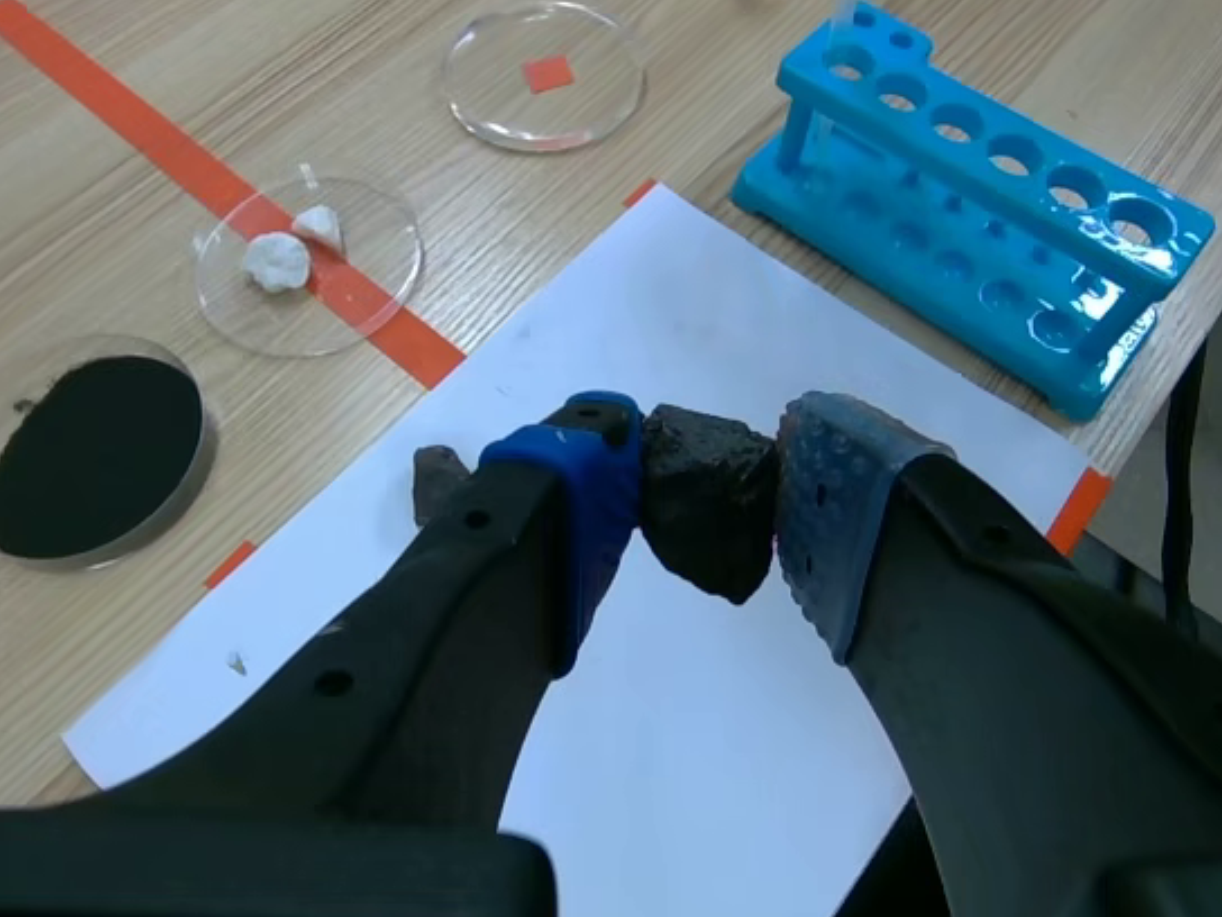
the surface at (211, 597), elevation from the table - 0.0 cm
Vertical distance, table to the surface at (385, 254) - 0.0 cm
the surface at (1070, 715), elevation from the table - 20.4 cm
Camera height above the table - 28.8 cm
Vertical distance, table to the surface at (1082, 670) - 20.7 cm
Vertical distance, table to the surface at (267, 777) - 21.5 cm
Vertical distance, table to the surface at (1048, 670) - 20.3 cm
